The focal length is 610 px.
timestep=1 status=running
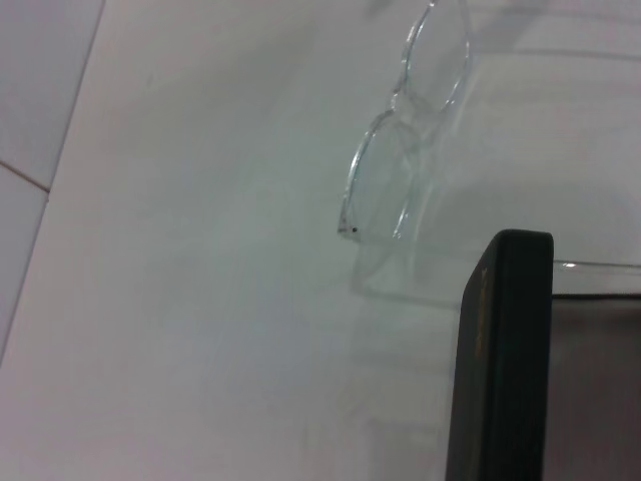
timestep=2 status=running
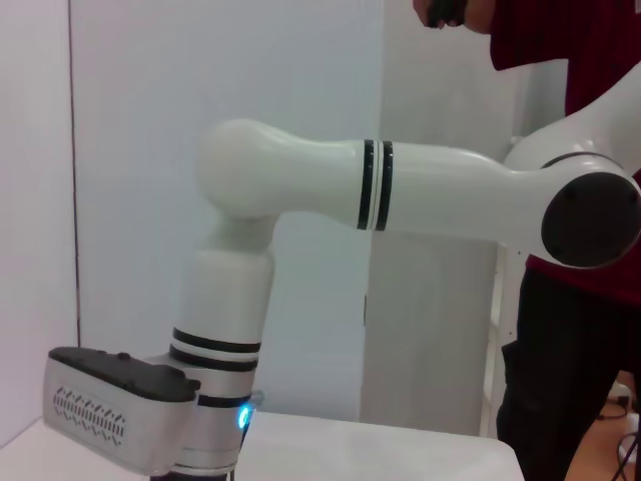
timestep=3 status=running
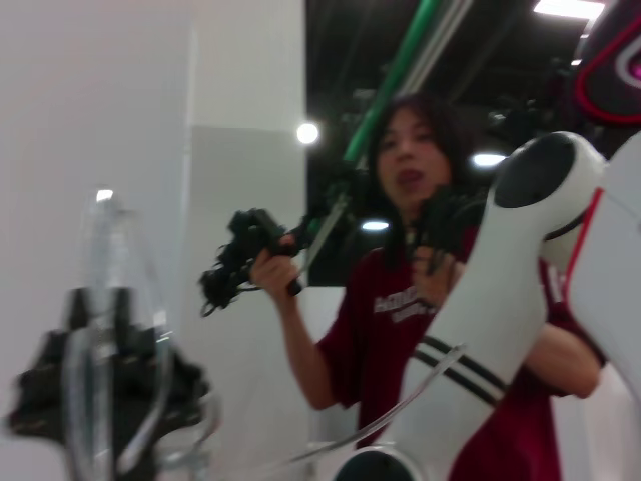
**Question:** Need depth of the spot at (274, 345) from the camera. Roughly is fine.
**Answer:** Approx. 196 centimetres

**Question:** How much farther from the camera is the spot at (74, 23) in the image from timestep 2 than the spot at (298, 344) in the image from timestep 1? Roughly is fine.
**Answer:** 49 centimetres

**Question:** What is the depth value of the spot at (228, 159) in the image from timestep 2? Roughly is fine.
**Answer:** Approx. 41 centimetres

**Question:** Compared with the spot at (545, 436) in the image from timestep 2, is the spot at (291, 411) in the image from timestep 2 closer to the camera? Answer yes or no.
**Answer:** Yes

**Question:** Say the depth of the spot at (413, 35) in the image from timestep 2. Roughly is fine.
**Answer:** Approx. 181 centimetres

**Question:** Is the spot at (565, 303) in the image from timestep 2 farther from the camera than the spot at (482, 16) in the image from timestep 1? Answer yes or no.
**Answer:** Yes

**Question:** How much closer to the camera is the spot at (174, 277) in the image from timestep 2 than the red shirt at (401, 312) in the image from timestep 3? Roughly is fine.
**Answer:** 31 centimetres

